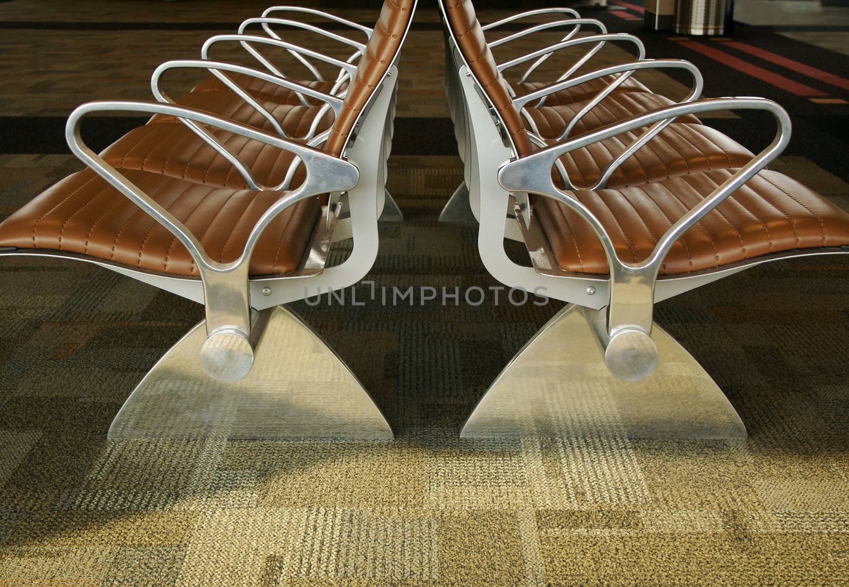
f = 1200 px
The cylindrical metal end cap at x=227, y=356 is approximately 0.08 m in width.
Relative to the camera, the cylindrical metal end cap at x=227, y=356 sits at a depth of 1.91 m.
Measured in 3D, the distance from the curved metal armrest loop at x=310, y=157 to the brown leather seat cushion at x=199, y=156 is 0.54 m.
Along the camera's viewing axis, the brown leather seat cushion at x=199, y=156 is 2.28 m out.
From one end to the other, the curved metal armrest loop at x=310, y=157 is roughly 0.43 m.
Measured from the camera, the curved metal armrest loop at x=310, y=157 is 1.80 m away.
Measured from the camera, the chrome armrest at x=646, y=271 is 1.86 m away.
